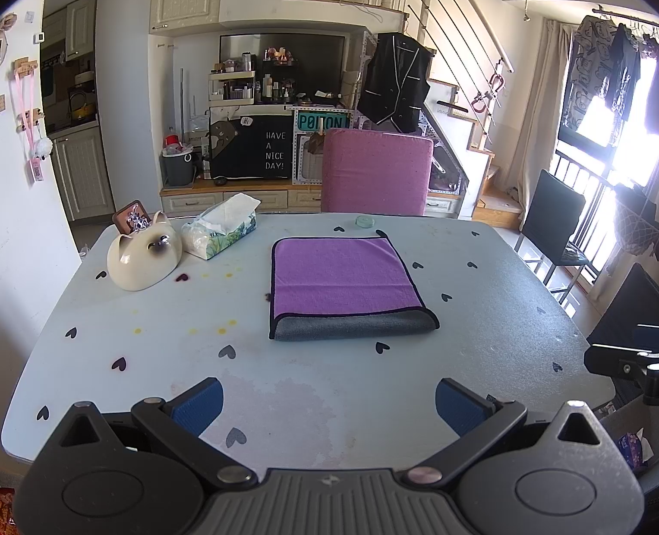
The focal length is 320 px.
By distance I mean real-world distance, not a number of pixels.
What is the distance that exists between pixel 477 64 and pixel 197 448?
8.664 feet

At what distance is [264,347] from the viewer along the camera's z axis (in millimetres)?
498

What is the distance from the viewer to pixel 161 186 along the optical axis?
218.5 cm

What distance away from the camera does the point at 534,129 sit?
2423 millimetres

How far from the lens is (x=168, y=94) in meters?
2.043

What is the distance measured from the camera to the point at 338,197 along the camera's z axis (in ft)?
6.948

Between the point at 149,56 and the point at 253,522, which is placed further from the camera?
the point at 149,56

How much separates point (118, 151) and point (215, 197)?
865 millimetres

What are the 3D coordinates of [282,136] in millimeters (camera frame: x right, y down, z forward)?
(-326, -939, 2147)

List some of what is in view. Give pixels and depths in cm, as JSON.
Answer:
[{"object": "tissue pack", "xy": [220, 231], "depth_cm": 66.5}, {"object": "table", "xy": [114, 336], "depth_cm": 47.4}, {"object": "cat-shaped ceramic dish", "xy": [143, 262], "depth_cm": 55.7}, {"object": "towel", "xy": [345, 289], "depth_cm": 62.9}]

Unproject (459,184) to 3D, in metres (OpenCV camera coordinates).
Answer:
(1.078, -0.721, 2.488)

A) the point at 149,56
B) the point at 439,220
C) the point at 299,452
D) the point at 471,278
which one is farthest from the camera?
the point at 149,56

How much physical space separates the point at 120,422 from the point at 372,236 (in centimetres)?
77.0

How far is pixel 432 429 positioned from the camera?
398 millimetres

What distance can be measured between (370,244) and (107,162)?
7.356 feet

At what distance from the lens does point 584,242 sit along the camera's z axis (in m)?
2.189

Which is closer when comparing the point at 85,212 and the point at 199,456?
the point at 199,456

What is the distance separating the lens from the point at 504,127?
2.611 m
